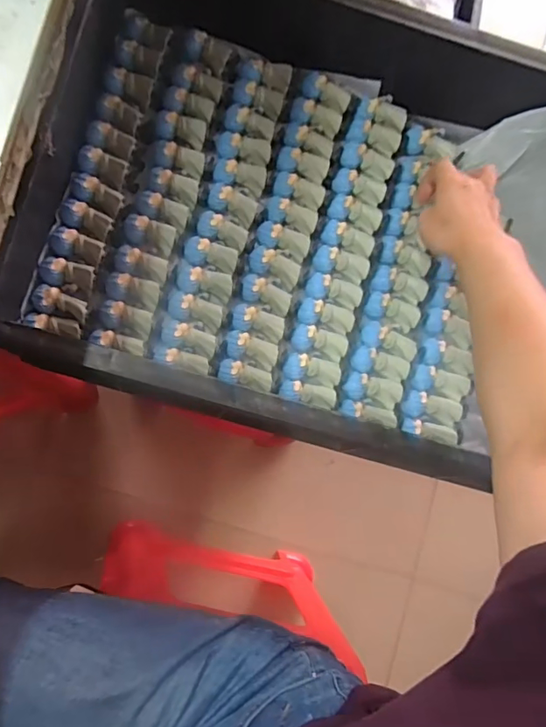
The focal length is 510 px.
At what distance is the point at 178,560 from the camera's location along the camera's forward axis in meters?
0.796

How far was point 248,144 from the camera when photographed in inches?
22.00

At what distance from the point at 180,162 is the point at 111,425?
62.8cm

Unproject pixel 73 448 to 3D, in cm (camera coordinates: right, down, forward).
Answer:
(-41.7, 18.4, 98.9)

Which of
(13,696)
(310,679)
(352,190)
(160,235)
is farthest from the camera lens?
(352,190)

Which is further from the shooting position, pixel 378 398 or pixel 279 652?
pixel 378 398

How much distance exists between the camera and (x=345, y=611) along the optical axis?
1106 millimetres

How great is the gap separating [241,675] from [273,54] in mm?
696

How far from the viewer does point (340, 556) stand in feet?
3.774

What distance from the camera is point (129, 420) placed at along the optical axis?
101.5 cm

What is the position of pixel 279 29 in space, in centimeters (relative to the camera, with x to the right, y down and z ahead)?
(-0.1, -39.0, 67.6)

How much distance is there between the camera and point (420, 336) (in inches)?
22.36

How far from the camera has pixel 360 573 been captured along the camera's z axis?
1.125 metres

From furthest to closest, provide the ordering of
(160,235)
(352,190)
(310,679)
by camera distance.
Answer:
1. (352,190)
2. (160,235)
3. (310,679)

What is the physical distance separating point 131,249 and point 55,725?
42.2cm

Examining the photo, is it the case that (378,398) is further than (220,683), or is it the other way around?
(378,398)

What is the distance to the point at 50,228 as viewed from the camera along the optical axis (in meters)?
0.490

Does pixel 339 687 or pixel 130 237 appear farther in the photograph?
pixel 130 237

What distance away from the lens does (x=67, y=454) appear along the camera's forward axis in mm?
982

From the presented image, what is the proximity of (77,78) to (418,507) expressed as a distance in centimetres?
98.7

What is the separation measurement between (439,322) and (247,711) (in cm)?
41.0

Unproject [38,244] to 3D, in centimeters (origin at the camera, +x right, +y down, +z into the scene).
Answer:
(-22.4, -10.7, 47.1)

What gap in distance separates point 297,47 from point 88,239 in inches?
14.92
